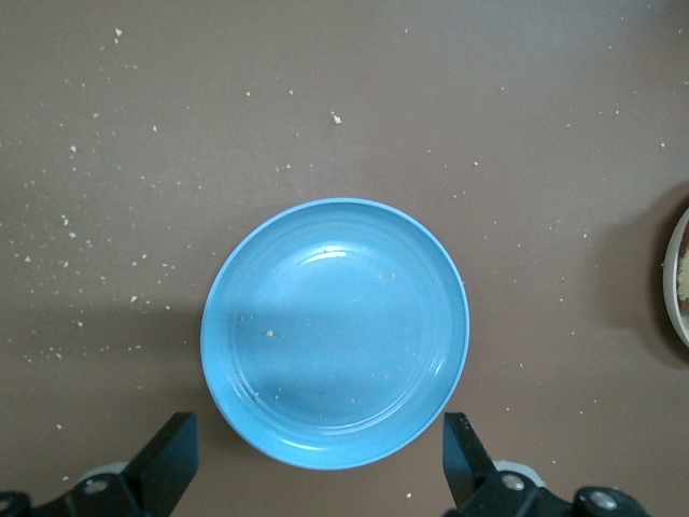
[request] Say whether the blue plate at pixel column 335, row 333 is less than 38 cm from the pincer tips.
[reply] yes
